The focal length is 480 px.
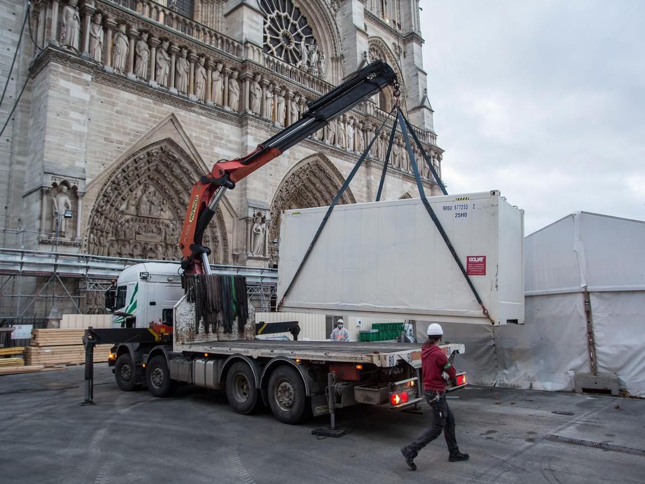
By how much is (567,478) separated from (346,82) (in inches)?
311

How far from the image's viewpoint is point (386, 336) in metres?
21.4

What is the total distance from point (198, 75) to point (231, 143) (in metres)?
2.88

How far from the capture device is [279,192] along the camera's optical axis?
21686 millimetres

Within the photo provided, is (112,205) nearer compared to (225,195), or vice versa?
(112,205)

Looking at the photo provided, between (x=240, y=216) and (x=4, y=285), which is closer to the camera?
(x=4, y=285)

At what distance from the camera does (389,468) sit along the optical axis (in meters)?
4.91

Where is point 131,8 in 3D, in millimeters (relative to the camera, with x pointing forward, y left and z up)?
(17250, 6915, 8434)

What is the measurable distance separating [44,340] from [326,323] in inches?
421

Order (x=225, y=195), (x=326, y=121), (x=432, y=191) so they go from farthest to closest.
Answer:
(x=432, y=191) > (x=225, y=195) > (x=326, y=121)

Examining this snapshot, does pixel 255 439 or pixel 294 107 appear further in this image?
pixel 294 107

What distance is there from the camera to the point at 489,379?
1082 cm

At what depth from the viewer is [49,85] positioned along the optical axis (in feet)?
47.6

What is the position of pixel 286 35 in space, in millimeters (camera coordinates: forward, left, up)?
(25218, 1884, 10897)

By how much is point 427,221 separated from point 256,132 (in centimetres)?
1368

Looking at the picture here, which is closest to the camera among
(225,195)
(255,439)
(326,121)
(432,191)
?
(255,439)

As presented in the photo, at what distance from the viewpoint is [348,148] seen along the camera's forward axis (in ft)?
82.4

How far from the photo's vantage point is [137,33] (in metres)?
17.0

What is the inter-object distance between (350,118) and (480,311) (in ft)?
66.1

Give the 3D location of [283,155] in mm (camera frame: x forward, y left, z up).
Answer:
(21610, 1745, 3928)

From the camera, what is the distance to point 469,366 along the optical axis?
1117 cm

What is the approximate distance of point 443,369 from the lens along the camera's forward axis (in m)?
5.04

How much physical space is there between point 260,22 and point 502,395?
18719 mm
